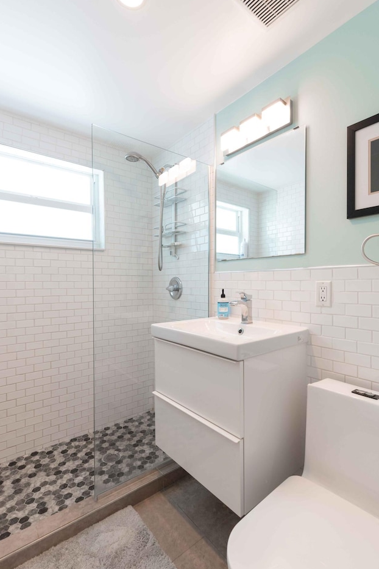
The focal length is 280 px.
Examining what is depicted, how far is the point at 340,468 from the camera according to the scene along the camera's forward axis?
3.78 ft

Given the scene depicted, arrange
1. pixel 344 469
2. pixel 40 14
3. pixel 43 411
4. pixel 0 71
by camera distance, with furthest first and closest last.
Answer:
pixel 43 411, pixel 0 71, pixel 40 14, pixel 344 469

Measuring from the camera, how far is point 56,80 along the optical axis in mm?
1774

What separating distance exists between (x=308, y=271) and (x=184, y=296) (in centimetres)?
92

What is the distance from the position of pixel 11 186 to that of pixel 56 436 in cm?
201

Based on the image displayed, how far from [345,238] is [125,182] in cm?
133

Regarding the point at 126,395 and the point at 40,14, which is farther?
the point at 126,395

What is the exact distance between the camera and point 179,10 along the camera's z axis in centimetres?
133

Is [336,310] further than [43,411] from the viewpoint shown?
No

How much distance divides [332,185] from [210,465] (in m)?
1.49

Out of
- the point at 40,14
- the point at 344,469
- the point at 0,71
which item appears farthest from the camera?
the point at 0,71

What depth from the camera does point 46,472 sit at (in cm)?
190

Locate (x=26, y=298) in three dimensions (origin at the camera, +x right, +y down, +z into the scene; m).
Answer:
(-1.26, 0.11, 2.18)

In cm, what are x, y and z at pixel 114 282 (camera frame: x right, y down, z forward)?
(-48, -2, 183)

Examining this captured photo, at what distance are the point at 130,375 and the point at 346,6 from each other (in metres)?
2.27

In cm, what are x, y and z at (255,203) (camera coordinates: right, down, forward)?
(42, -52, 182)

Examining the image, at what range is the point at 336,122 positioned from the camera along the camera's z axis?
1409mm

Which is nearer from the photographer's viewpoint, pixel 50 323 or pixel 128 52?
pixel 128 52

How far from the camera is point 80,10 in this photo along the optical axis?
52.0 inches

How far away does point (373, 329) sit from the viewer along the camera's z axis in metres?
1.27

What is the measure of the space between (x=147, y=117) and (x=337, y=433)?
2337 millimetres

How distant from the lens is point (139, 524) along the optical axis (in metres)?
1.51

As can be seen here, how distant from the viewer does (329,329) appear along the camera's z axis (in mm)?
1424
